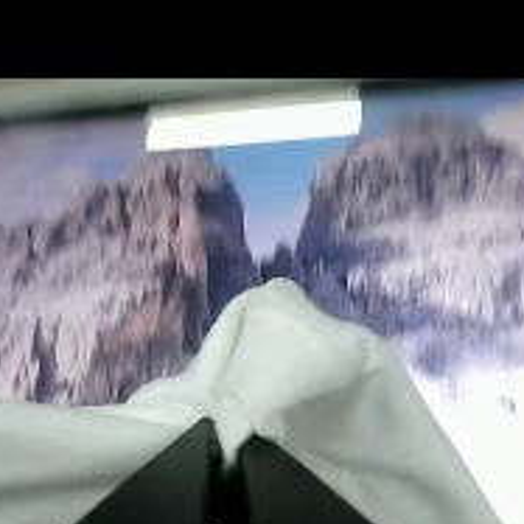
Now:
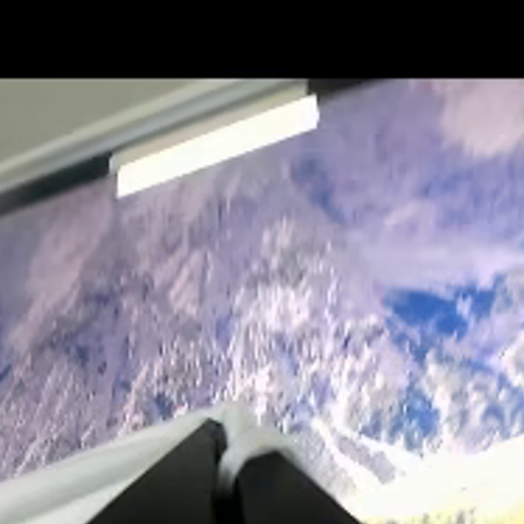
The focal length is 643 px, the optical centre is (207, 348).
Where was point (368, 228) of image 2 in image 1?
[458, 213]
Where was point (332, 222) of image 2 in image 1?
[426, 202]
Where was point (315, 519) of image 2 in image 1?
on the gripper
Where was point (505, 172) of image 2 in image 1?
out of view
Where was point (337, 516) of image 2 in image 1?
on the gripper
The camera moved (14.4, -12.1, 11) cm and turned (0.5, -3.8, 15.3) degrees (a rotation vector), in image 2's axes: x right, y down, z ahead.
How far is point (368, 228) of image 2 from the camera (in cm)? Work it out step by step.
Match in image 1: (458, 213)
Lens distortion: small
Corrected for the turn = (458, 213) rotated by (-0.5, 3.8, -15.3) degrees = (462, 147)
Shift in x = 462 − 368 = 94 px
Pixels from centre = 462 − 207 = 255 px
Depth = (focal length × move right − pixels from centre × move ahead) / shift = (643 × 14.4 − 255 × 11) / 94 = (9259.2 − 2805) / 94 = 6454.2 / 94 = 68.7 cm
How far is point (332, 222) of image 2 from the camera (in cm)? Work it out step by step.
Match in image 1: (426, 202)
Lens distortion: small
Corrected for the turn = (426, 202) rotated by (-0.5, 3.8, -15.3) degrees = (427, 145)
Shift in x = 427 − 332 = 95 px
Pixels from centre = 427 − 207 = 220 px
Depth = (focal length × move right − pixels from centre × move ahead) / shift = (643 × 14.4 − 220 × 11) / 95 = (9259.2 − 2420) / 95 = 6839.2 / 95 = 72.0 cm
